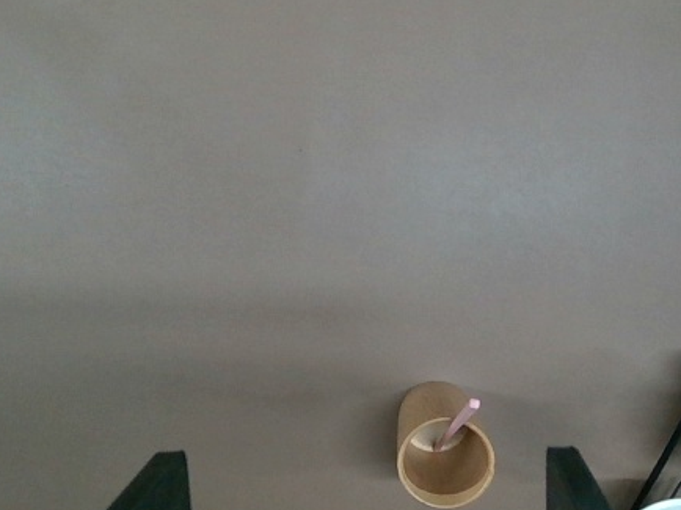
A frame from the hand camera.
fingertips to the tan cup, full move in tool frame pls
4.8 centimetres right, 21.2 centimetres down, 37.6 centimetres forward
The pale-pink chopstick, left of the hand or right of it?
right
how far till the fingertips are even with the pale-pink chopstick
approximately 32.2 centimetres
